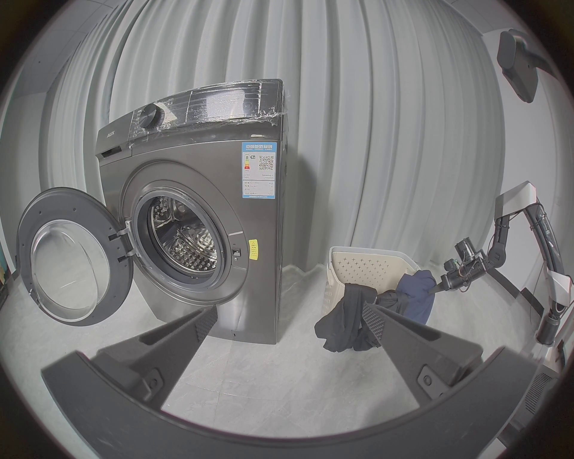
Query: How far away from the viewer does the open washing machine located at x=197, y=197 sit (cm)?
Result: 32.0
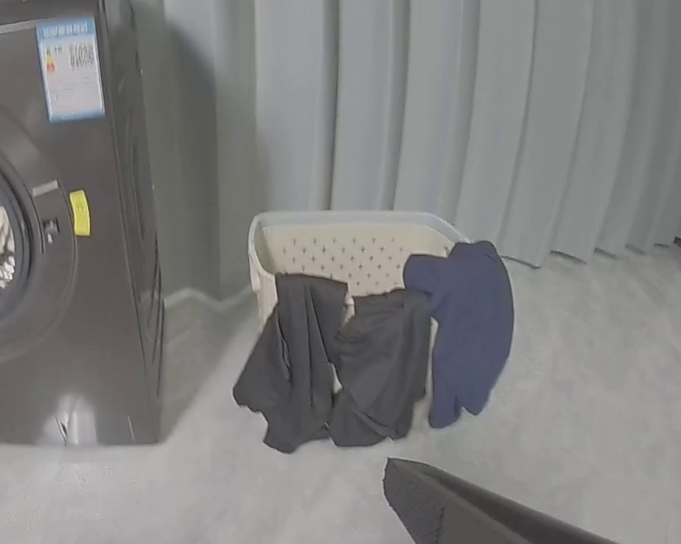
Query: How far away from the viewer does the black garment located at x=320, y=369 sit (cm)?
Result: 66.3
